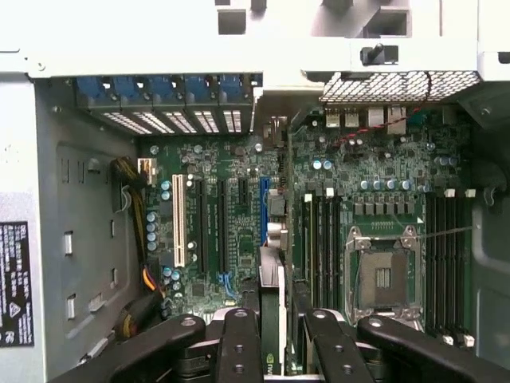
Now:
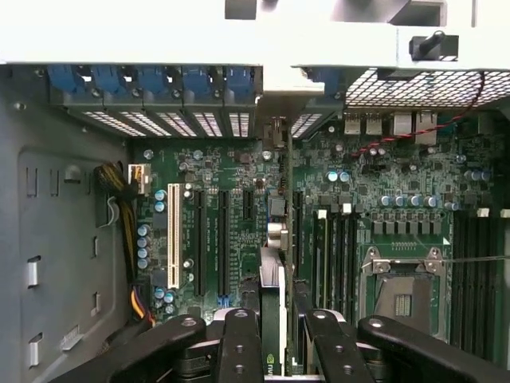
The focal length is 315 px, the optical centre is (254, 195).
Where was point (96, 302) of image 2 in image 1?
[113, 276]
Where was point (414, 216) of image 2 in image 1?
[391, 198]
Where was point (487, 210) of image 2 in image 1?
[453, 190]
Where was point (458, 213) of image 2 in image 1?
[429, 194]
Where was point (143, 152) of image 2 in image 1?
[150, 148]
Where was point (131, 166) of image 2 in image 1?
[140, 160]
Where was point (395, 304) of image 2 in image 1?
[376, 277]
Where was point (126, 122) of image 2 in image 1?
[136, 121]
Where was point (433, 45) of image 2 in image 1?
[376, 54]
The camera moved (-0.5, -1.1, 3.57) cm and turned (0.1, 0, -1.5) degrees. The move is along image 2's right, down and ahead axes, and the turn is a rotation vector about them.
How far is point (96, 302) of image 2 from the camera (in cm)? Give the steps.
Same point in image 1: (113, 276)
Lens distortion: small
Corrected for the turn = (113, 276) rotated by (-0.1, 0, 1.5) degrees = (111, 273)
Parallax in y = 273 - 302 = -29 px
Pixels from centre = 273 - 195 = 78 px
Depth = (focal length · move down - pixels from centre · move ahead) / parallax = (315 · (-1.1) - 78 · 3.57) / (-29) = (-346.5 - 278.46) / (-29) = -624.96 / (-29) = 21.6 cm
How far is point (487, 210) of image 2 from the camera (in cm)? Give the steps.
Same point in image 1: (453, 190)
Lens distortion: small
Corrected for the turn = (453, 190) rotated by (-0.1, 0, 1.5) degrees = (453, 196)
Parallax in x = 453 - 487 = -34 px
Pixels from centre = 453 - 254 = 199 px
Depth = (focal length · move right - pixels from centre · move ahead) / parallax = (315 · (-0.5) - 199 · 3.57) / (-34) = (-157.5 - 710.43) / (-34) = -867.93 / (-34) = 25.5 cm
